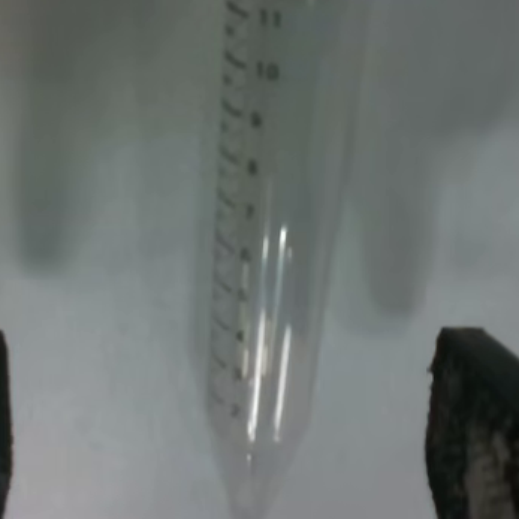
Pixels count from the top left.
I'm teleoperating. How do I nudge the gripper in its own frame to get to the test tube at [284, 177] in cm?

right: 1.2, up: 2.0, forward: 2.2

